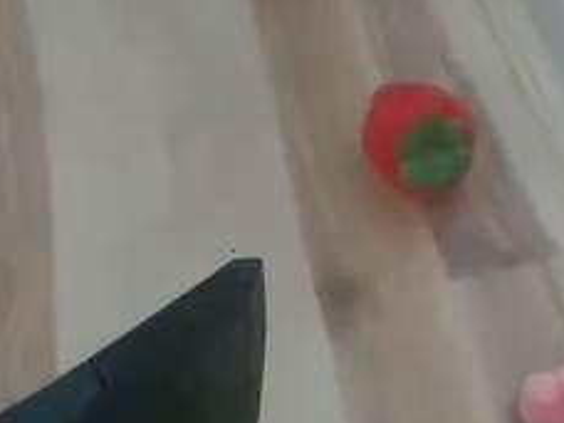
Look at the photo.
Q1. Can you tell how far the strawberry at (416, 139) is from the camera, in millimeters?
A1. 259 mm or so.

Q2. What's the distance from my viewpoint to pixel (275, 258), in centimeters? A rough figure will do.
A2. 28 cm from the camera.

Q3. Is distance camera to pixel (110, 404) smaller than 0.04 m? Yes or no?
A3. no

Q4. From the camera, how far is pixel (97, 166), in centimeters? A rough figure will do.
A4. Around 31 cm.

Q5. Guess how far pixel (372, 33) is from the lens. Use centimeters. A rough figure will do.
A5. I'd say 33 cm.

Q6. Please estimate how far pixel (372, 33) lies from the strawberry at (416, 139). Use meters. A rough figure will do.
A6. Around 0.09 m.

